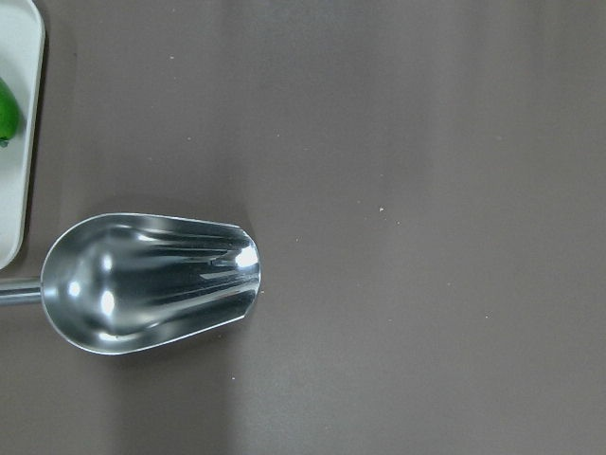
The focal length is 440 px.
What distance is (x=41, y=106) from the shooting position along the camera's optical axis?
1.108 feet

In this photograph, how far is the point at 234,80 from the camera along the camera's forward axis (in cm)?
34.2

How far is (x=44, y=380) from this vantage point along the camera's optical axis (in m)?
0.34

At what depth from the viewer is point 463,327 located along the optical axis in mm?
349

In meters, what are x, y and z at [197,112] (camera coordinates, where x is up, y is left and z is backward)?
(0.089, 0.083, -0.341)

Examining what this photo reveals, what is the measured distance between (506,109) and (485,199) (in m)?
0.07

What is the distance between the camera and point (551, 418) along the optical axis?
13.86 inches

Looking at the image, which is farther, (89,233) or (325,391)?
(325,391)

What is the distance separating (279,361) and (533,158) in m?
0.26

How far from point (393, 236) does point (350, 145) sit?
0.261ft

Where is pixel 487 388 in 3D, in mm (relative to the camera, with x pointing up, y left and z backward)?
(-130, -146, -350)

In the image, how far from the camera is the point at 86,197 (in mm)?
340

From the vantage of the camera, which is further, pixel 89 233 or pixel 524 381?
pixel 524 381

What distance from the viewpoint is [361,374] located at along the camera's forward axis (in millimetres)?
347

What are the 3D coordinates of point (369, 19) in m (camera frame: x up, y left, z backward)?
(0.162, -0.052, -0.344)

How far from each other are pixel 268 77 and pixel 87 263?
194 millimetres

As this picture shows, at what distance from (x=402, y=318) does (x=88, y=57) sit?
0.32 m

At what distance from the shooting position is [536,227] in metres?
0.35

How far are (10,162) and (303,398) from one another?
291 millimetres

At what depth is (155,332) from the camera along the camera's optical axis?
1.038 feet

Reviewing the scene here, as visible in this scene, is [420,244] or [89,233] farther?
[420,244]
